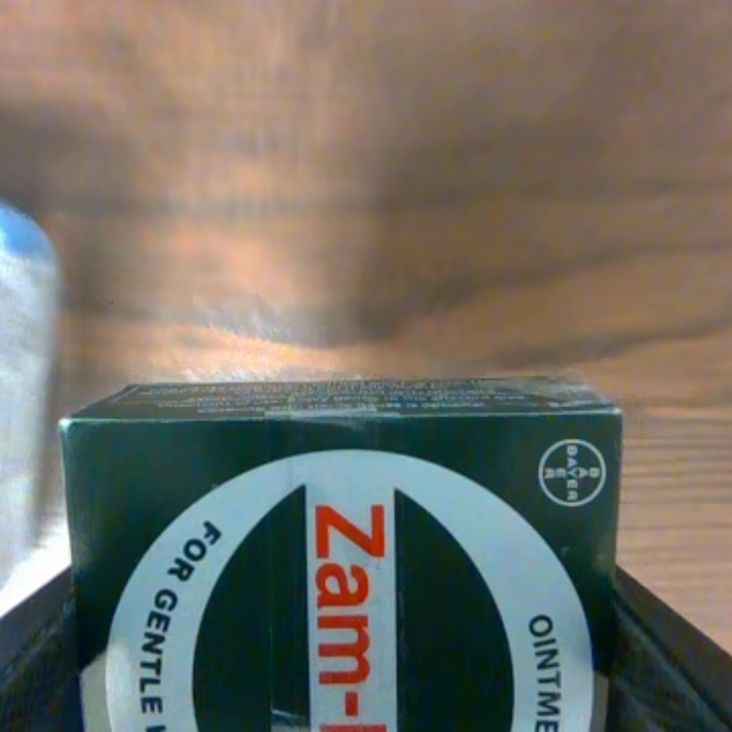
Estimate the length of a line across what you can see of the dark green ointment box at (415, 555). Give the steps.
Actual size: about 6.0 cm
Edge pixels: (74, 555), (613, 555)
Apparent size = 613 - 74 = 539 px
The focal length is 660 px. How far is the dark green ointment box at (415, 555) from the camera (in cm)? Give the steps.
Distance from the camera = focal length * actual size / apparent size = 660 * 6.0 / 539 = 7.3 cm
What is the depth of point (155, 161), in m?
0.19
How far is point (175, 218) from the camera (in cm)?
18.9
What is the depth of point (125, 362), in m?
0.19
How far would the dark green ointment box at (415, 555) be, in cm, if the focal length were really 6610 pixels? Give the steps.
Distance from the camera = focal length * actual size / apparent size = 6610 * 6.0 / 539 = 73.6 cm
